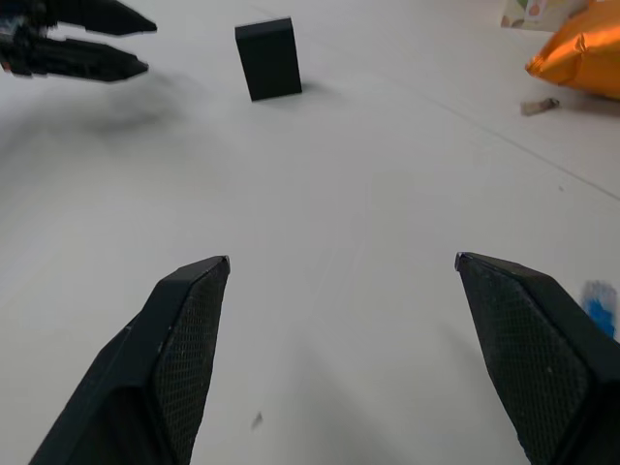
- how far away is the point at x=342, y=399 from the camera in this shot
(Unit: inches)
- 5.7 in
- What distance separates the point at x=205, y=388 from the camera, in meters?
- 0.081 m
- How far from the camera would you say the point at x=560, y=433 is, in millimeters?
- 62 mm
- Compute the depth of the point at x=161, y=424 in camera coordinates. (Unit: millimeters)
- 60 mm
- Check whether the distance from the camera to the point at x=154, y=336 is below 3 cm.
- no
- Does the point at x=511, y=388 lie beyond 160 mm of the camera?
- no
